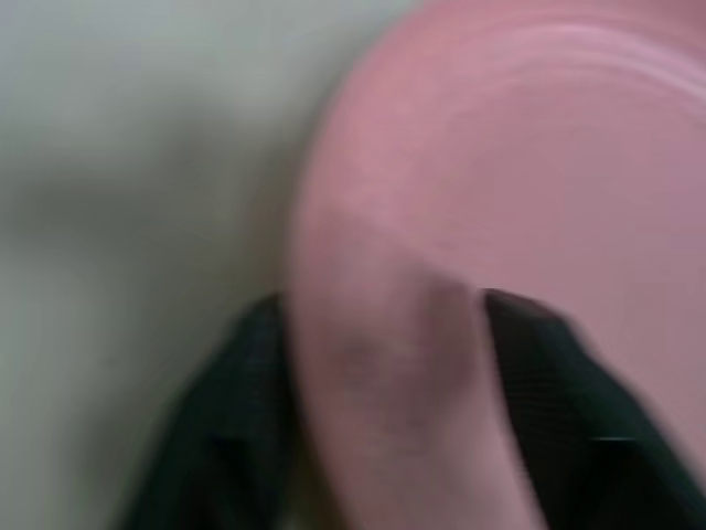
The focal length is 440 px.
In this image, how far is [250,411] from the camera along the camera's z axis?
6.6cm

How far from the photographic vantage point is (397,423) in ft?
0.304

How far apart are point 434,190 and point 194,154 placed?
0.194ft

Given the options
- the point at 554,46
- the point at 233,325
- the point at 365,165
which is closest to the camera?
the point at 233,325

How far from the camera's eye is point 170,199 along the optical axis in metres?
0.098

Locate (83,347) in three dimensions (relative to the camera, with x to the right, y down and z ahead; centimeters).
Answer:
(-5.3, 1.6, 8.5)

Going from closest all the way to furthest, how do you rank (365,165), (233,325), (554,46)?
(233,325), (365,165), (554,46)

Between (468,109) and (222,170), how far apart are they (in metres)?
0.069

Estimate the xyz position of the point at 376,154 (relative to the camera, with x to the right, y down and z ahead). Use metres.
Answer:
(0.006, -0.028, 0.108)

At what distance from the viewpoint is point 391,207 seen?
106 mm

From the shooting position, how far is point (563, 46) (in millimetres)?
136

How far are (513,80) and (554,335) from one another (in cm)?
8.6

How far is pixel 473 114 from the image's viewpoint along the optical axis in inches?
4.78

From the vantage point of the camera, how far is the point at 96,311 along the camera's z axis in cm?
8.8

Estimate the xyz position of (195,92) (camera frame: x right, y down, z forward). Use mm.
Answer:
(-39, -44, 109)

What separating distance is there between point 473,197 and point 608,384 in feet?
0.201

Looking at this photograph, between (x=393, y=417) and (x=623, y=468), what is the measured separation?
44 millimetres

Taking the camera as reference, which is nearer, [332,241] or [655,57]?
[332,241]

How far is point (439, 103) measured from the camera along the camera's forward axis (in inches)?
4.62

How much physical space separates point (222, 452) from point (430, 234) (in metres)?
0.069

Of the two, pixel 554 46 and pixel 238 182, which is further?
pixel 554 46

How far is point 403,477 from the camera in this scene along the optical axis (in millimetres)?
88

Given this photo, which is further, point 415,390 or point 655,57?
point 655,57
